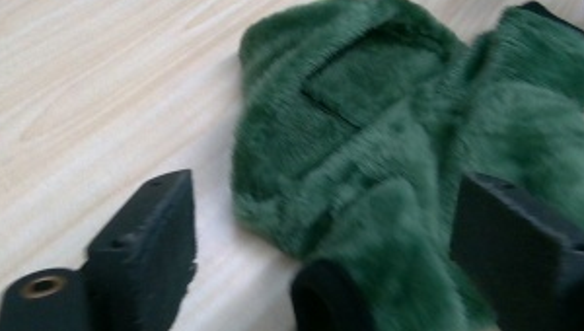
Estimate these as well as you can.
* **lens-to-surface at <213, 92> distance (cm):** 21.0
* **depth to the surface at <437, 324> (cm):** 12.8
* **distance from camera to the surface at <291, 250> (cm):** 16.2
